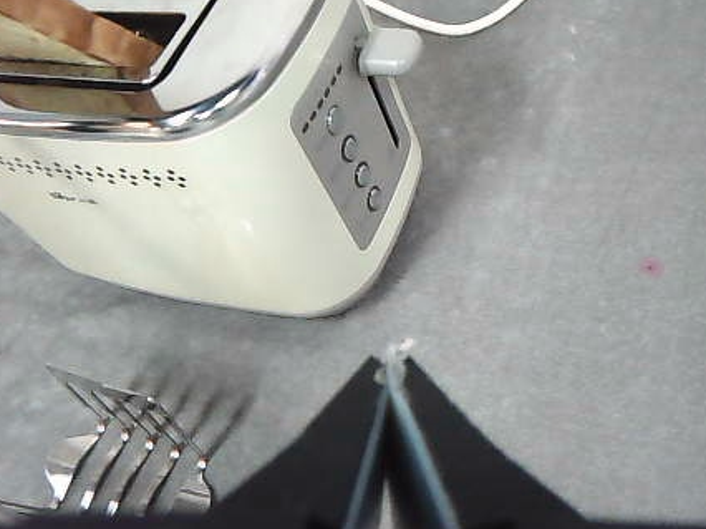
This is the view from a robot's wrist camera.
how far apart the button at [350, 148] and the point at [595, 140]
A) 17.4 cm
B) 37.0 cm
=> A
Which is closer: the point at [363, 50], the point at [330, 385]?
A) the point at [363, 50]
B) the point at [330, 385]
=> A
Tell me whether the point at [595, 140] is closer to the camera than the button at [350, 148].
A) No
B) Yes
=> A
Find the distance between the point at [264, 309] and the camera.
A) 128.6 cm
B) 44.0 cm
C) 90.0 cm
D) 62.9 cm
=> B
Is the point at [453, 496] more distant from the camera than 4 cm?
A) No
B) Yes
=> B
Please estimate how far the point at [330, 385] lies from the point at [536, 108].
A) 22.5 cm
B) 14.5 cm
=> A
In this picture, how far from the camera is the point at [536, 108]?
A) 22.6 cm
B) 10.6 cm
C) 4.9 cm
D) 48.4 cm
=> D
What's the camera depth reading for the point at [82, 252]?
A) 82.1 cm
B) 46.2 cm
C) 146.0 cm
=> B
